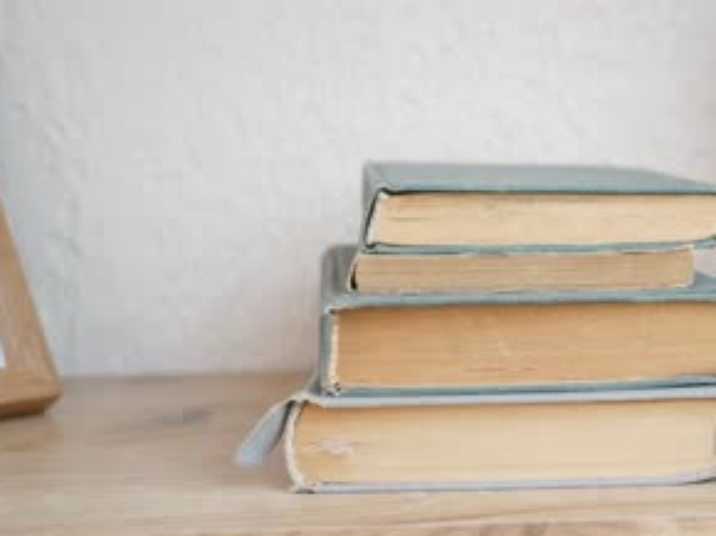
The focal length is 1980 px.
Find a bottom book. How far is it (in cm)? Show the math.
Pixel: (495, 440)
Edges: (243, 445), (712, 435)
Apparent span = √((712 - 243)² + (445 - 435)²) = 469 px
Physical span ≈ 14.9 cm
Depth = focal length · physical span / apparent span = 1980 · 14.9 / 469 = 62.9 cm
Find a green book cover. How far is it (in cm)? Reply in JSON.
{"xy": [527, 186], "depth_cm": 61.0}
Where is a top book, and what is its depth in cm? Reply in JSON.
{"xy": [534, 208], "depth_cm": 61.7}
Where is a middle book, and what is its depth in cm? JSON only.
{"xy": [522, 337], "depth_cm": 62.4}
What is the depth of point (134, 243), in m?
0.84
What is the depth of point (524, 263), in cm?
62.1
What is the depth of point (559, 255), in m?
0.62
